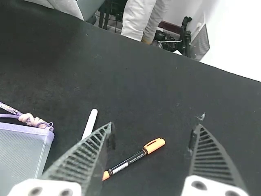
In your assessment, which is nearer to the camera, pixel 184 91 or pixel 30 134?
pixel 30 134

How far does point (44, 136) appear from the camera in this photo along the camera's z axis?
29.4cm

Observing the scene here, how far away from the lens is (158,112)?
14.50 inches

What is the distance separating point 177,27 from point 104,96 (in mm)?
1477

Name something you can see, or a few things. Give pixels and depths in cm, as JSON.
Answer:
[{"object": "orange marker", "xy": [135, 157], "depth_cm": 31.8}]

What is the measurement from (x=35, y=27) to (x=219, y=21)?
1.096 meters

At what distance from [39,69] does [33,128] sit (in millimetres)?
121

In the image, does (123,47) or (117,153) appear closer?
(117,153)

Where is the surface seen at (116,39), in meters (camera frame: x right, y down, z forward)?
(-0.028, -0.139, 0.449)

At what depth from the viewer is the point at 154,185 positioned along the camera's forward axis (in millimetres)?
302

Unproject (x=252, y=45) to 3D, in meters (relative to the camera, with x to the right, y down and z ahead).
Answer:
(0.572, -0.232, 0.847)

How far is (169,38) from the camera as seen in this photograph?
1505mm

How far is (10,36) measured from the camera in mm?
382

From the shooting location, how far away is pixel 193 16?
59.52 inches

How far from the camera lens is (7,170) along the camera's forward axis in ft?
0.849

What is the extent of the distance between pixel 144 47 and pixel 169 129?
0.704 ft

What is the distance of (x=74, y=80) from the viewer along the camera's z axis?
1.187 feet
